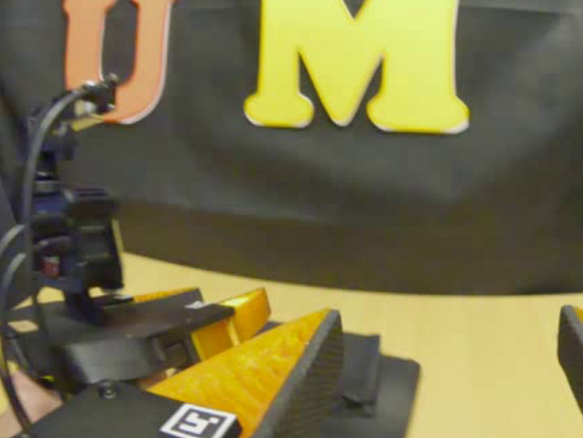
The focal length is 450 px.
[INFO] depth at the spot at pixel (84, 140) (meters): 0.910
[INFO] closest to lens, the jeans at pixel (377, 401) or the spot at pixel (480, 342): jeans at pixel (377, 401)
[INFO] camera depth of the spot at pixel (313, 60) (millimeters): 642
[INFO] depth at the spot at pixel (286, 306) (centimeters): 77.4
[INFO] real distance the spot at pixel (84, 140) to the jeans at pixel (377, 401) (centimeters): 82.0
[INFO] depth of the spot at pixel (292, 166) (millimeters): 726
